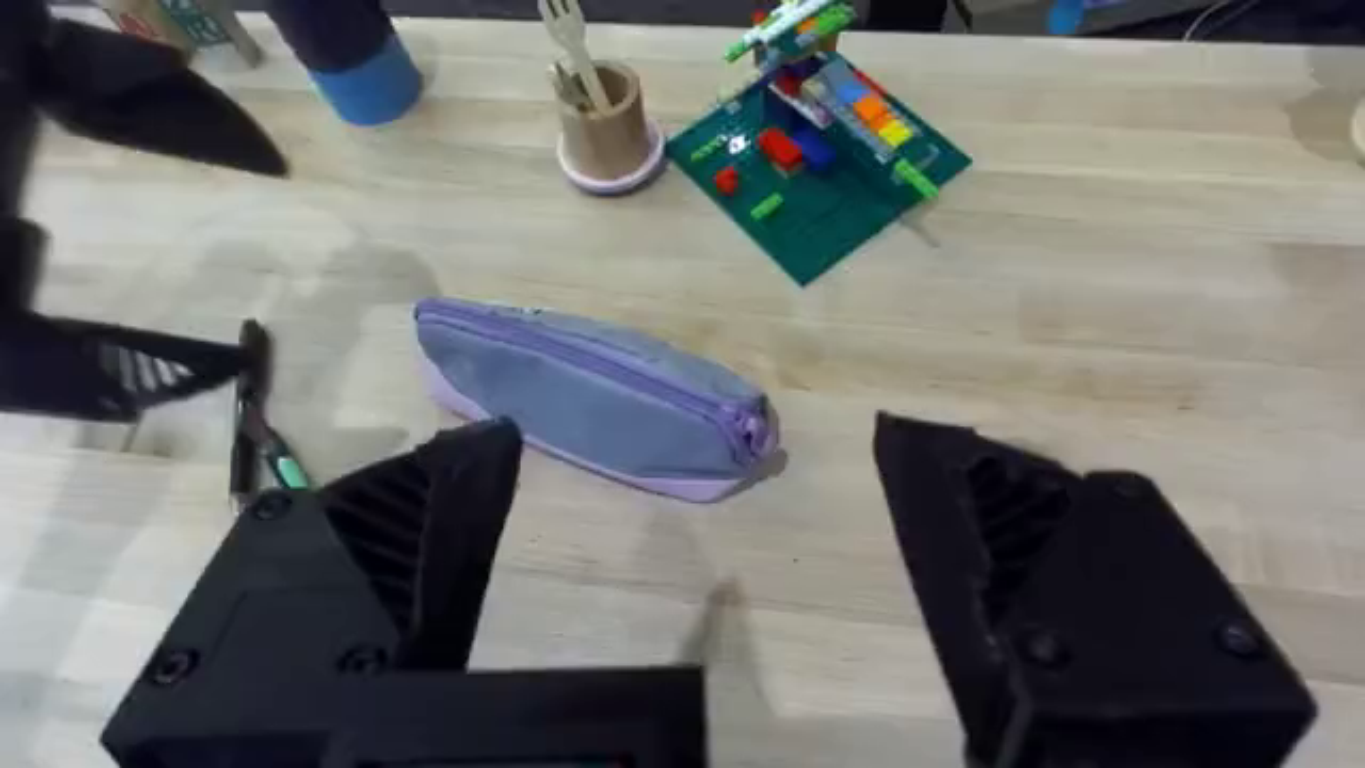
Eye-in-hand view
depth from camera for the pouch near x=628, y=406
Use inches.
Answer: 16 inches
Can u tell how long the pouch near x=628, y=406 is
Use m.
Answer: 0.21 meters
